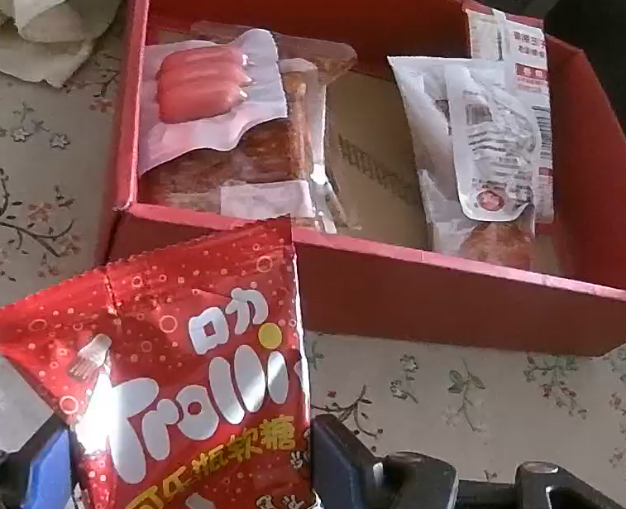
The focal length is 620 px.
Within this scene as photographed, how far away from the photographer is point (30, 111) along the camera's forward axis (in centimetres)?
25.9

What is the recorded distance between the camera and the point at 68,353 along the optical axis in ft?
0.432

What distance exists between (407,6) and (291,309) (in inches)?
9.61

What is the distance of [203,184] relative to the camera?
25.2 cm

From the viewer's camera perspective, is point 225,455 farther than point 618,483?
No

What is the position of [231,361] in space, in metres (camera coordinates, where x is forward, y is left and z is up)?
(0.146, 0.019, -0.026)

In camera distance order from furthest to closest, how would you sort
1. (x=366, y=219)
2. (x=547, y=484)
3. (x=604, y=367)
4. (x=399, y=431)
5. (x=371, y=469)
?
(x=604, y=367), (x=366, y=219), (x=399, y=431), (x=371, y=469), (x=547, y=484)

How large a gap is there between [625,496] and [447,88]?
25.2cm

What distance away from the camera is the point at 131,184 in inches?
7.17

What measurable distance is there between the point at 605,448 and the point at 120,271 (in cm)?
30.2

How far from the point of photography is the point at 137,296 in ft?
0.464

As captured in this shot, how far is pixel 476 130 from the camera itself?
0.301m

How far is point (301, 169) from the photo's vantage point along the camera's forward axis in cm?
26.1

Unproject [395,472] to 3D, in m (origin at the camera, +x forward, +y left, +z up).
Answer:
(0.108, -0.016, -0.040)

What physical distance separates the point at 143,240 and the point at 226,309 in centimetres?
5.5

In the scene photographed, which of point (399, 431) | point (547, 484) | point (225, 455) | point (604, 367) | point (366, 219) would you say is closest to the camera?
point (547, 484)

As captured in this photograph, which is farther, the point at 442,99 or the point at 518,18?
the point at 518,18

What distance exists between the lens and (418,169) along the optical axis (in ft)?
1.058

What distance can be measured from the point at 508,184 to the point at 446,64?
7.4cm

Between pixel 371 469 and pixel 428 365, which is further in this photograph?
pixel 428 365

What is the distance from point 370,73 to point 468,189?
0.116m

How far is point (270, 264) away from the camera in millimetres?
154

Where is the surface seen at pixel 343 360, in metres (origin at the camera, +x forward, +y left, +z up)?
(0.266, -0.014, -0.046)
